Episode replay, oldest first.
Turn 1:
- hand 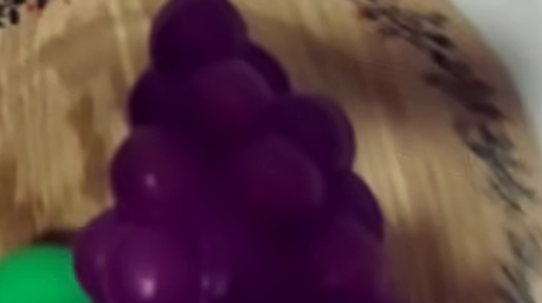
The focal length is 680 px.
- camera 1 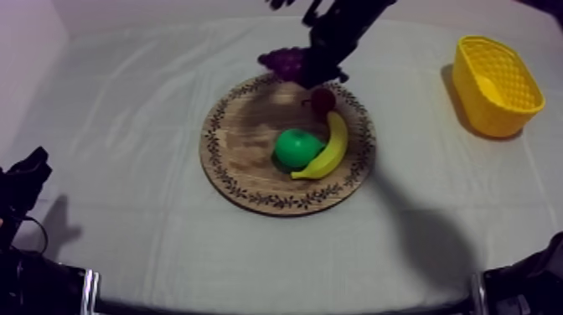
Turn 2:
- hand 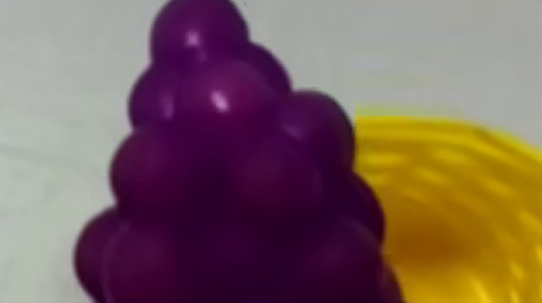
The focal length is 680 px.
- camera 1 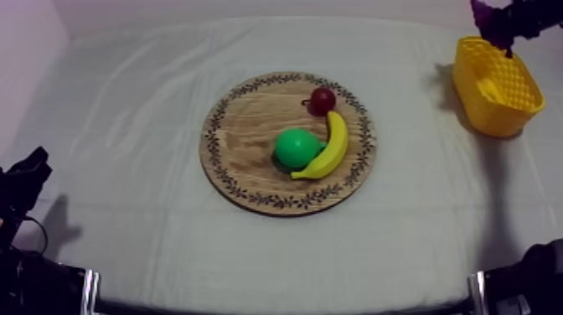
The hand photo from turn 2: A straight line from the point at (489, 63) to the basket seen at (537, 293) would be 138 mm long.
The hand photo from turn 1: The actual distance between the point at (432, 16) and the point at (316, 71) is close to 53 mm.
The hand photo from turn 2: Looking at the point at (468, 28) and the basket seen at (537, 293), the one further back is the point at (468, 28).
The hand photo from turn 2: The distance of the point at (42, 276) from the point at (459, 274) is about 197 mm.
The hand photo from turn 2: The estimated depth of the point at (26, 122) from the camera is 328 mm.
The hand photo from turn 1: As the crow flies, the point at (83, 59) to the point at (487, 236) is 177 mm.
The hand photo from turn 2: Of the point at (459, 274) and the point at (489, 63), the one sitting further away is the point at (489, 63).
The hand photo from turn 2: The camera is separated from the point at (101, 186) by 319 mm.
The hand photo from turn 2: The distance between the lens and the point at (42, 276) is 304 mm.
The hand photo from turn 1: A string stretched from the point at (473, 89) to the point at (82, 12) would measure 162 mm.
